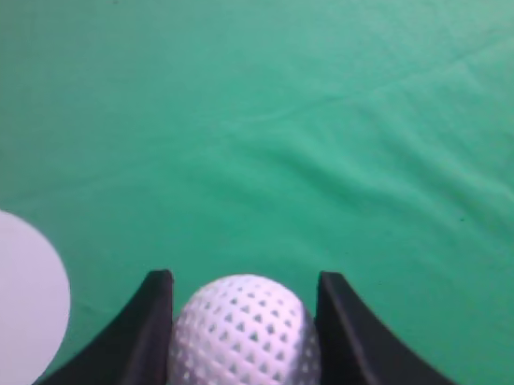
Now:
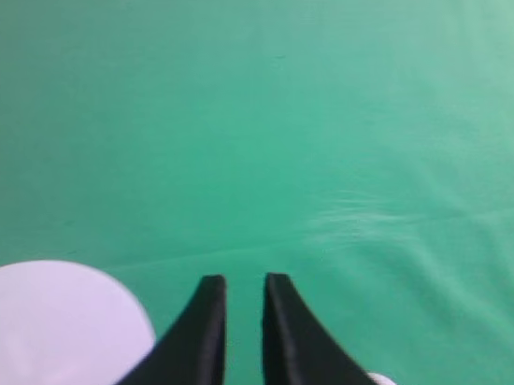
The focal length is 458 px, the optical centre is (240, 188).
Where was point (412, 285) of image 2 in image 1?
[302, 173]
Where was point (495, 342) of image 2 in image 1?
[405, 211]
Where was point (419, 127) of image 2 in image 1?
[278, 29]
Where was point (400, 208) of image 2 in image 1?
[275, 106]
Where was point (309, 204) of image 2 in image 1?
[183, 120]
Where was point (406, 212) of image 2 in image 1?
[281, 108]
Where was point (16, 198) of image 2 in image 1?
out of view
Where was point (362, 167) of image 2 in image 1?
[228, 77]
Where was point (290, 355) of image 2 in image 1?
on the gripper
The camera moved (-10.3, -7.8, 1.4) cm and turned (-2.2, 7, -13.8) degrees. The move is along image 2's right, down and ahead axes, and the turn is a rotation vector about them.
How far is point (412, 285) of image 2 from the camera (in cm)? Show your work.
Same point in image 1: (302, 173)
Lens distortion: small
Corrected for the turn = (302, 173) rotated by (2.2, -7, 13.8) degrees = (250, 164)
Shift in x = 250 − 412 = -162 px
Pixels from centre = 250 − 240 = 10 px
Depth = (focal length × move right − pixels from centre × move ahead) / shift = (458 × (-10.3) − 10 × 1.4) / (-162) = (-4717.4 − 14) / (-162) = -4731.4 / (-162) = 29.2 cm
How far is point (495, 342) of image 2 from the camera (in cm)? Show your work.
Same point in image 1: (405, 211)
Lens distortion: small
Corrected for the turn = (405, 211) rotated by (2.2, -7, 13.8) degrees = (337, 224)
Shift in x = 337 − 495 = -158 px
Pixels from centre = 337 − 240 = 97 px
Depth = (focal length × move right − pixels from centre × move ahead) / shift = (458 × (-10.3) − 97 × 1.4) / (-158) = (-4717.4 − 135.8) / (-158) = -4853.2 / (-158) = 30.7 cm
